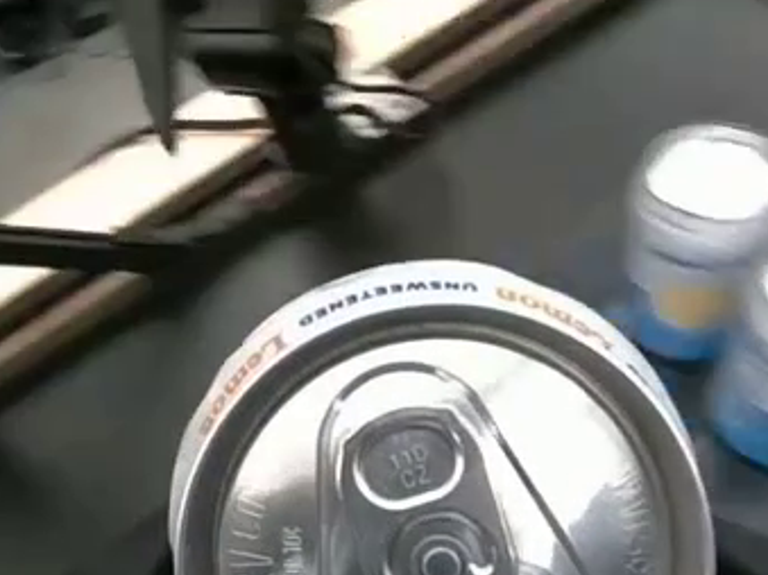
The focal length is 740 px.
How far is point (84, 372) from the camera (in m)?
0.56
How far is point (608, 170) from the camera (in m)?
0.54
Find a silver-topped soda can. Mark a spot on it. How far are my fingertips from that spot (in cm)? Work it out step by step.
Where the fingertips would meet: pixel (422, 521), depth ≈ 10.9 cm
Silver-topped soda can: pixel (445, 537), depth ≈ 8.1 cm
Ahead = object depth − fingertip depth = 8.1 − 10.9 = -2.8 cm
Right of the fingertips ≈ 0.0 cm
Down from the fingertips ≈ -0.3 cm
Distance = √(ahead² + right² + down²) = √((-2.8)² + 0.0² + (-0.3)²) = 2.8 cm
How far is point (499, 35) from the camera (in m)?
0.62
